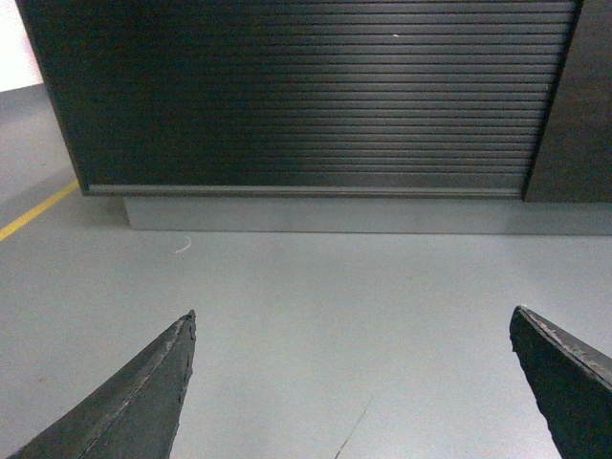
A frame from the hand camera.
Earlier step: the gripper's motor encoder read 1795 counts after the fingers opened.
Prompt: Tell me the distance from the viewpoint to the point at x=306, y=96. In m, please. Number only.
Response: 0.999

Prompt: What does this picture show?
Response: Two dark gripper fingers reach in from the bottom corners over a smooth grey surface, with a large dark structure with horizontal ridges standing behind it.

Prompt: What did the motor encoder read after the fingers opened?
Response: 1795 counts

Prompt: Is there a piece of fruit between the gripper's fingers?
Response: No, there is no fruit between the fingers.

